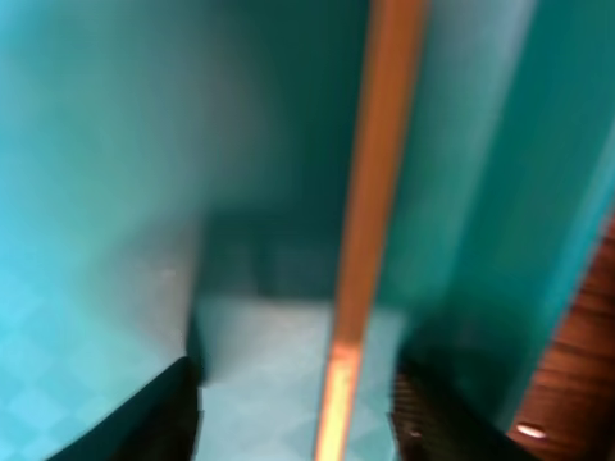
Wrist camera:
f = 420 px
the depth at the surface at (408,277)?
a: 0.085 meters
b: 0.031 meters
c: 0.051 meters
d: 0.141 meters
a
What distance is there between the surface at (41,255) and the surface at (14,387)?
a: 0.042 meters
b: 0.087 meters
a
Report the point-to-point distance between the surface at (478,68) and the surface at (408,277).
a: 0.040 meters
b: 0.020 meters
a
